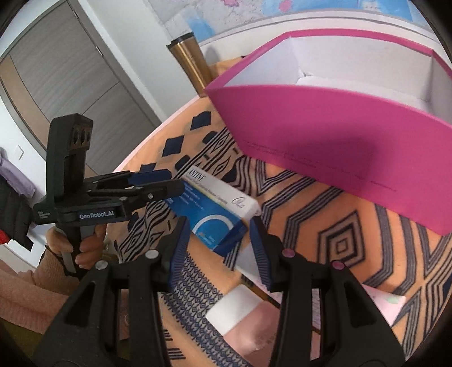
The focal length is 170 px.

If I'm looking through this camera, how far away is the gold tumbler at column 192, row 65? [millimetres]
395 mm
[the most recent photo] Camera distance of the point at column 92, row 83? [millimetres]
892 mm
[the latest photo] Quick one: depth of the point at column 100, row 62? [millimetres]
857 mm
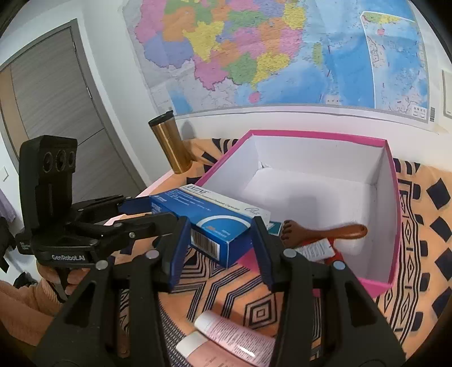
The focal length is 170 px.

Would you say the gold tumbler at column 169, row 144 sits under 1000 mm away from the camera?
Yes
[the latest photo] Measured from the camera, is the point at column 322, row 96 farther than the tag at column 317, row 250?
Yes
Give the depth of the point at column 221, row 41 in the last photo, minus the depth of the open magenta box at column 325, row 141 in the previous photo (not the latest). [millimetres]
212 mm
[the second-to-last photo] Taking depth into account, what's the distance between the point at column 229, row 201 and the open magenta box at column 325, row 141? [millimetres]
101 mm
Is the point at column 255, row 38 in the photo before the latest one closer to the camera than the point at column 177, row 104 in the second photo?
Yes
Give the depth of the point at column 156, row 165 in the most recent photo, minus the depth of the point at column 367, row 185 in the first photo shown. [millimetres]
1042 mm
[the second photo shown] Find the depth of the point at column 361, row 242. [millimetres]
187 mm
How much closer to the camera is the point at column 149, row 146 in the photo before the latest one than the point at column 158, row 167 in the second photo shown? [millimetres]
758 mm
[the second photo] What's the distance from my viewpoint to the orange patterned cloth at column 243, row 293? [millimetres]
208 mm
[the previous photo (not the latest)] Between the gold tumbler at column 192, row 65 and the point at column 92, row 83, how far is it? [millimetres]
1079 mm
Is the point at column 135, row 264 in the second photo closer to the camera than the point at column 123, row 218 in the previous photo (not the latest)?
Yes
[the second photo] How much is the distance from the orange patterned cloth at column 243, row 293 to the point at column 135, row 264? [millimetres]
203 mm
